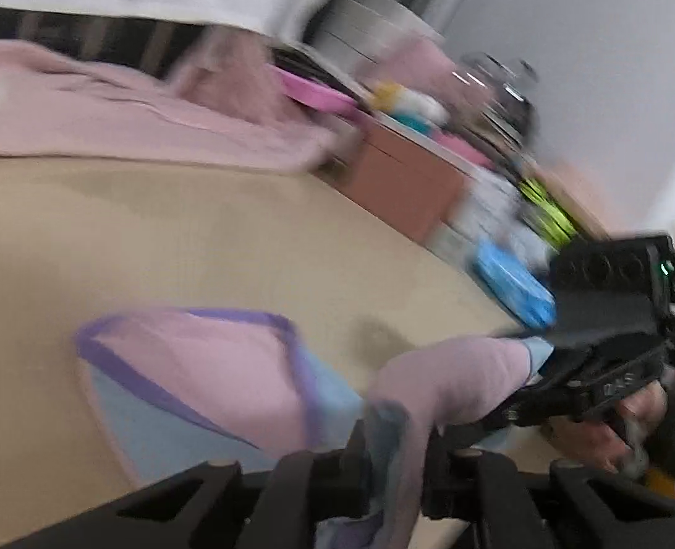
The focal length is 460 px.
Operator: How long would a straight line from the point at (12,315) to the point at (513,314) be (centimetres)?
Robot: 54.8 centimetres
Operator: How long would a straight line from the point at (625,70) to the point at (637,133) be (centimetres)?
Robot: 19.5 centimetres
Operator: How long would a straight line from the point at (311,403) to the point at (529,544) be (centimetres)?
Robot: 20.8 centimetres
Operator: The point at (98,357) and the point at (513,314): which one is nearer to the camera?
Robot: the point at (98,357)
Operator: Find the depth of the point at (12,315). (Unit: centimetres)
Robot: 21.8 centimetres
Operator: Estimate the distance from the camera to the point at (625,70). (Unit: centimetres)
Robot: 101.5 centimetres
